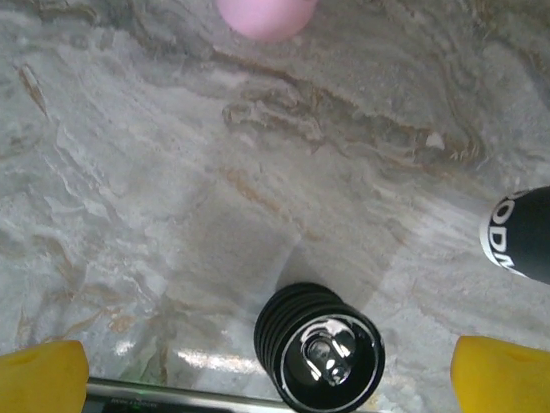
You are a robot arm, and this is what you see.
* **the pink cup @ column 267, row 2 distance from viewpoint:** 0.33 m
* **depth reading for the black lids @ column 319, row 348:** 0.31 m
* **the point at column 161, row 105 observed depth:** 0.38 m
